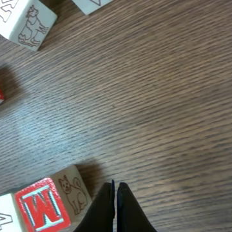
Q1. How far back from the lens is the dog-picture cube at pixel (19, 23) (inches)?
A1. approximately 5.0 in

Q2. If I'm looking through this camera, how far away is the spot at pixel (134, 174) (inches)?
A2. approximately 5.3 in

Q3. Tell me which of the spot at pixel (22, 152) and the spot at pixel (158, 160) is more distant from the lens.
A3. the spot at pixel (22, 152)

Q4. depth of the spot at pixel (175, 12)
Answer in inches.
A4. approximately 5.0 in

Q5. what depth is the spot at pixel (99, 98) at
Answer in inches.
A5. approximately 5.6 in

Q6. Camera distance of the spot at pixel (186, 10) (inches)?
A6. approximately 4.9 in

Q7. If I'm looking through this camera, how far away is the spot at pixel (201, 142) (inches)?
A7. approximately 4.9 in

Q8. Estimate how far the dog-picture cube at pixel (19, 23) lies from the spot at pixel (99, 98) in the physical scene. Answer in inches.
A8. approximately 2.7 in

